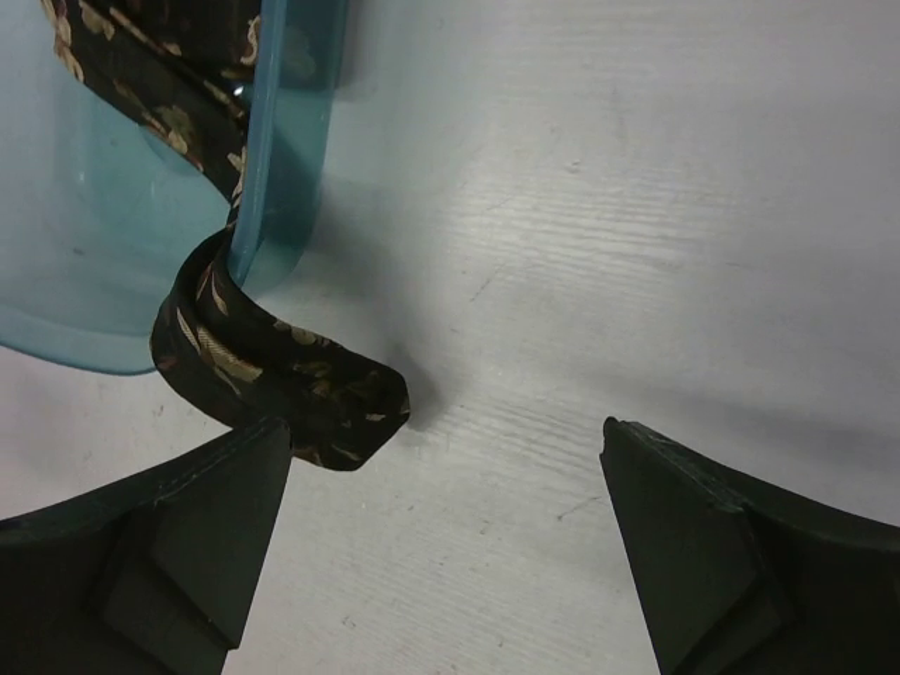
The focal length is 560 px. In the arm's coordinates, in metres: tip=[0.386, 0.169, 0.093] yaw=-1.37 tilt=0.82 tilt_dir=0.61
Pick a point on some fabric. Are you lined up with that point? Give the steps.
Fabric: at (163, 59)
Where the gripper would land, going straight down: (521, 356)
Offset right in the image ~ -0.159 m
Offset up in the image ~ 0.128 m
Image right, in the arm's axes = (cos(yaw), sin(yaw)) = (cos(-1.37), sin(-1.37)) = (0.199, -0.980)
Image up, in the arm's axes = (-sin(yaw), cos(yaw)) = (0.980, 0.199)
Move = offset right * image right + offset up * image up = -0.159 * (0.199, -0.980) + 0.128 * (0.980, 0.199) = (0.094, 0.181) m
Target = tip + move = (0.386, 0.169) + (0.094, 0.181) = (0.480, 0.350) m
Distance to move = sqrt(0.094**2 + 0.181**2) = 0.204 m
Lined up (within 0.02 m)? 0.204 >= 0.02, so no
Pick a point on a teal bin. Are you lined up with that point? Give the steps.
Teal bin: at (107, 211)
Where the gripper would land, going straight down: (521, 356)
Offset right in the image ~ -0.254 m
Offset up in the image ~ 0.068 m
Image right, in the arm's axes = (cos(yaw), sin(yaw)) = (cos(-1.37), sin(-1.37)) = (0.199, -0.980)
Image up, in the arm's axes = (-sin(yaw), cos(yaw)) = (0.980, 0.199)
Move = offset right * image right + offset up * image up = -0.254 * (0.199, -0.980) + 0.068 * (0.980, 0.199) = (0.016, 0.262) m
Target = tip + move = (0.386, 0.169) + (0.016, 0.262) = (0.402, 0.431) m
Distance to move = sqrt(0.016**2 + 0.262**2) = 0.262 m
Lined up (within 0.02 m)? 0.262 >= 0.02, so no
